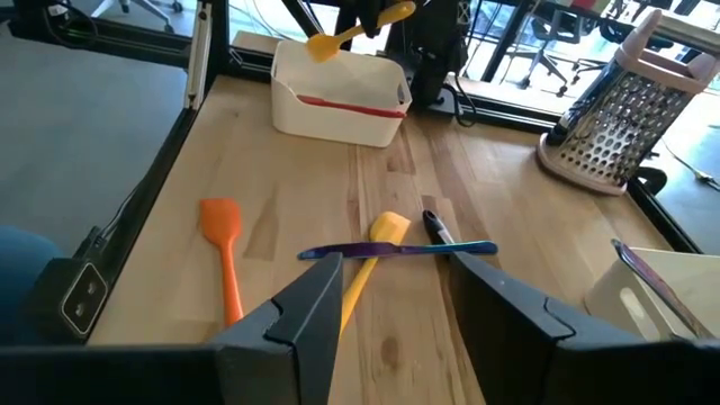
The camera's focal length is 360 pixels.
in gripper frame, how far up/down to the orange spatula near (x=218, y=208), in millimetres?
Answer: 89 mm down
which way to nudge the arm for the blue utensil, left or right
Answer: left
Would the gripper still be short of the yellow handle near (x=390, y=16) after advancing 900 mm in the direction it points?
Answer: no
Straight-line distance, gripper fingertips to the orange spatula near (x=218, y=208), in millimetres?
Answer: 333 mm
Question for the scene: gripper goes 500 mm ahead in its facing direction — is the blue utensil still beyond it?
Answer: no
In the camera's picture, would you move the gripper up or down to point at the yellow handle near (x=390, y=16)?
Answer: up
